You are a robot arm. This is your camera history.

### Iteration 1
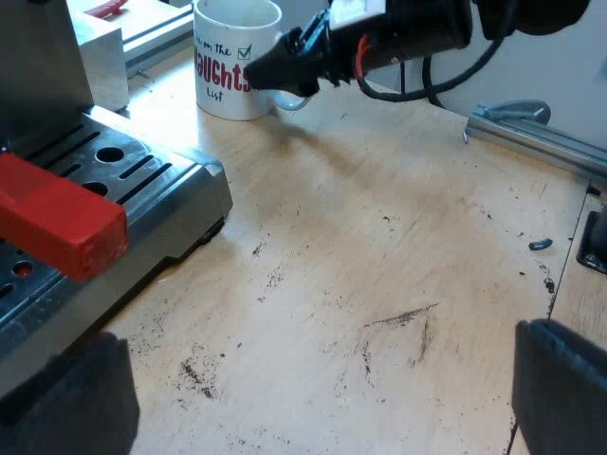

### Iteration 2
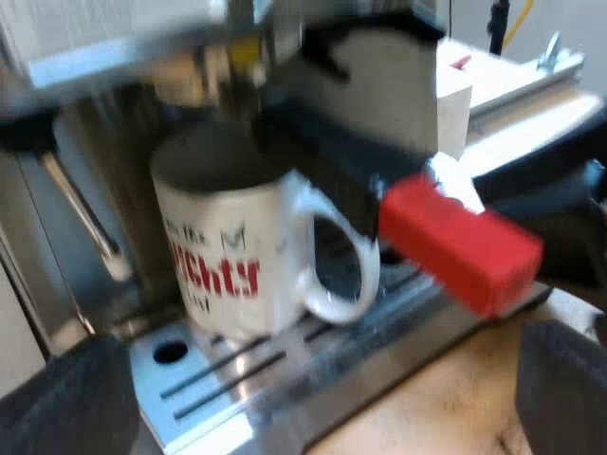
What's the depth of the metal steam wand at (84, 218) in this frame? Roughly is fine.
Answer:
Somewhere near 12in.
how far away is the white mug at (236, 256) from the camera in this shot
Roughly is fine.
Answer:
11in, roughly.
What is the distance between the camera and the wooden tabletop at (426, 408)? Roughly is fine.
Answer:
Around 14in.
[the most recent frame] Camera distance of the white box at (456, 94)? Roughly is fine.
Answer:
About 20in from the camera.
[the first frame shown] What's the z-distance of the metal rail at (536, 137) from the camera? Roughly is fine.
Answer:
About 23in from the camera.
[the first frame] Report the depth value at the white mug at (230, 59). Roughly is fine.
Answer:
Estimated at 21in.
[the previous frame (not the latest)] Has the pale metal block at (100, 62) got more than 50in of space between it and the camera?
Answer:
no
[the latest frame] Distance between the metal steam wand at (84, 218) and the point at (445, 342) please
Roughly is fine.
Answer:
Somewhere around 9in.
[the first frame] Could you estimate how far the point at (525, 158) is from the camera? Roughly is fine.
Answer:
23in.
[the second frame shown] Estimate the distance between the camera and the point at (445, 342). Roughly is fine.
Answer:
Around 14in.
